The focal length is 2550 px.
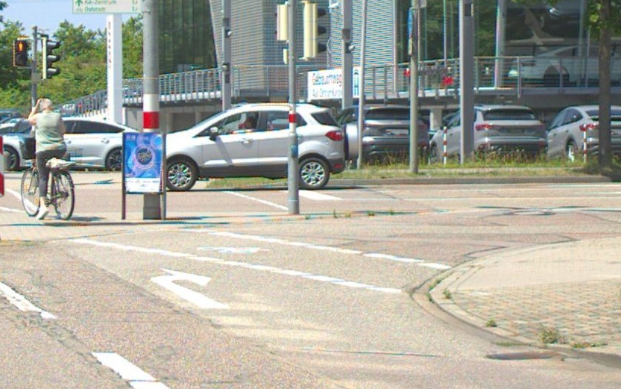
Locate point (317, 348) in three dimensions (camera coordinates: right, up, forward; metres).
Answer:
(0.05, -1.06, 17.70)

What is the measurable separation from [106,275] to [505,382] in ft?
30.9

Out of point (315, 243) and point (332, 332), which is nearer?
point (332, 332)

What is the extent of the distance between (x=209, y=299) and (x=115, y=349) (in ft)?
17.2

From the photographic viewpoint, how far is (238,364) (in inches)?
637

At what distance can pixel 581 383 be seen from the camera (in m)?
16.0

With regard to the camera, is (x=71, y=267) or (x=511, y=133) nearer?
(x=71, y=267)

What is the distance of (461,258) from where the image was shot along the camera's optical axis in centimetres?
2864

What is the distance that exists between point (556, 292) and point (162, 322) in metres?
4.96

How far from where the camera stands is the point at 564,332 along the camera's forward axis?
19.5 meters

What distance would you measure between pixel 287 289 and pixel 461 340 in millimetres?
4457

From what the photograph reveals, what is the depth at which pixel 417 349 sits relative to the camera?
726 inches

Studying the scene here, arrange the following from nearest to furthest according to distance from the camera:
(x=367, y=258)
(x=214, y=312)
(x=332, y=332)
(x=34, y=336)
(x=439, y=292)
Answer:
(x=34, y=336) < (x=332, y=332) < (x=214, y=312) < (x=439, y=292) < (x=367, y=258)

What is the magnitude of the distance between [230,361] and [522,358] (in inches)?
95.8

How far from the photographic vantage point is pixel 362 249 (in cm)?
2939

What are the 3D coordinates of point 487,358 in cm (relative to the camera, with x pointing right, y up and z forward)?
(123, -112, 1784)

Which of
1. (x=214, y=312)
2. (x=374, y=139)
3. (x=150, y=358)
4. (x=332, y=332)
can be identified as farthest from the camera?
(x=374, y=139)

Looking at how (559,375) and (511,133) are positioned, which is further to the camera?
(511,133)

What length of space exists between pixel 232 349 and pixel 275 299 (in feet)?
16.4

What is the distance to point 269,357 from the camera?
55.3 feet

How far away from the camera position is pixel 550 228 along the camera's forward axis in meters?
33.5

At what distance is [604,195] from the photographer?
41409mm

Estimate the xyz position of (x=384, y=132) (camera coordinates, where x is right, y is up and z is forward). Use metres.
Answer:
(1.40, 1.17, 48.85)
